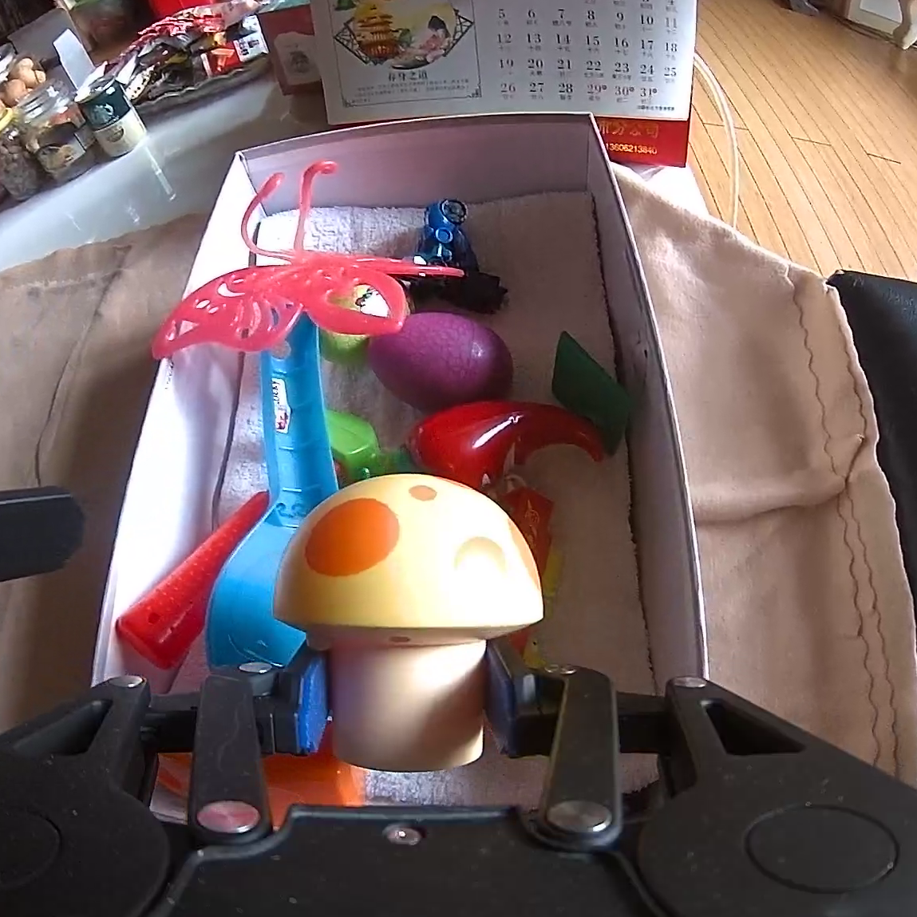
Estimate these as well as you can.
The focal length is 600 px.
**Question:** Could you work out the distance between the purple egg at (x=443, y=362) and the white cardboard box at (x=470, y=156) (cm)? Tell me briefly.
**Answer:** Estimated: 13.4 centimeters.

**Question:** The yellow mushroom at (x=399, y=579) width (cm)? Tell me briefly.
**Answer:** Best guess: 4.4 centimeters.

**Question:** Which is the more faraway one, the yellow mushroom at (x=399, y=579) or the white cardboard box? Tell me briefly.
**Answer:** Looks like the white cardboard box.

